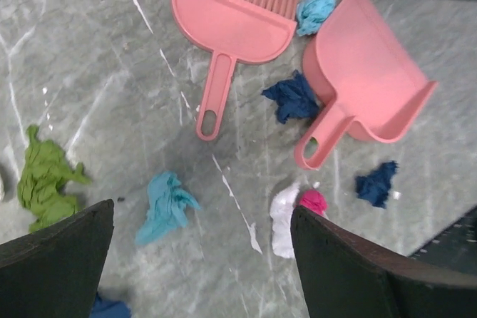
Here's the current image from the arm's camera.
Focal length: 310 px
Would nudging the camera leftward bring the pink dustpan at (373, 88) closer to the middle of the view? no
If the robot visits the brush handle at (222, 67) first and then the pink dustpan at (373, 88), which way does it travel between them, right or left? right
